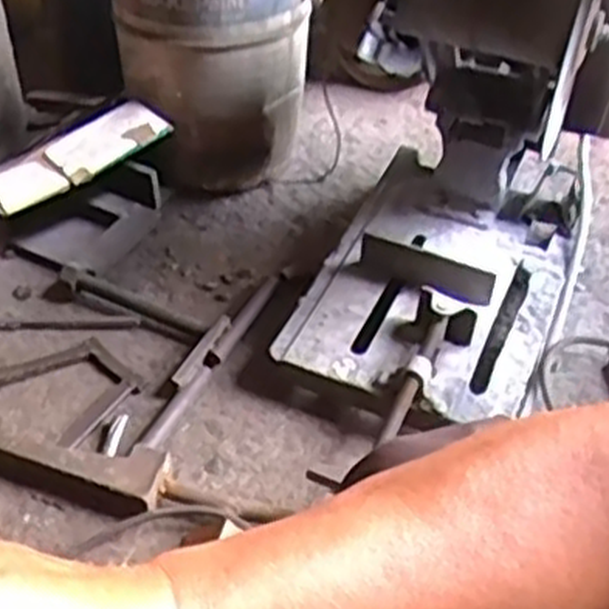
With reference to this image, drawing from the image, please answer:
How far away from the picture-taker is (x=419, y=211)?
1.321 m

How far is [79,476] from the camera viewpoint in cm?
98.3

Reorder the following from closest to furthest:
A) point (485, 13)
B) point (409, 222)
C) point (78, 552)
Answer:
1. point (78, 552)
2. point (485, 13)
3. point (409, 222)

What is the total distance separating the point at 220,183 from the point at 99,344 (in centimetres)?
36.1

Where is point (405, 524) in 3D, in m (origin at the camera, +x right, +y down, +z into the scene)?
(0.036, 0.079, 0.329)

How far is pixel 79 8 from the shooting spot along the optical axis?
145.2 cm

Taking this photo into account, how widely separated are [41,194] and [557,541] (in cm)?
101.8

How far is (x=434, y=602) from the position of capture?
0.317 meters

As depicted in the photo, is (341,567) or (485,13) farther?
(485,13)

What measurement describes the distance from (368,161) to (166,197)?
335mm

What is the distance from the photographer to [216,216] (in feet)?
4.531

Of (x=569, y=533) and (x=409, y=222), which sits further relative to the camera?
(x=409, y=222)

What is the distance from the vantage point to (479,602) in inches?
12.55

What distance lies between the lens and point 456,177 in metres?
1.275

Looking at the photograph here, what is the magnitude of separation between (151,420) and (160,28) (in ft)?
1.787

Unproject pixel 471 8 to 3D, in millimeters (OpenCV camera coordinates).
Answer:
(188, -333, 1039)

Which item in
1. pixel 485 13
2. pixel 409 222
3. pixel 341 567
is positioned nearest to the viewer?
pixel 341 567

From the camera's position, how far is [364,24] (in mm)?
1088

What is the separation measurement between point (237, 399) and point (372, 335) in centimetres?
18.4

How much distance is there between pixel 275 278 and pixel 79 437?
356 mm

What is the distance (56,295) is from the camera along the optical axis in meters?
1.251

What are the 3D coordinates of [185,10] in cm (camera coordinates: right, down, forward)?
(-16.0, -39.6, 122.4)

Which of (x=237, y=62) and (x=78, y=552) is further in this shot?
(x=237, y=62)
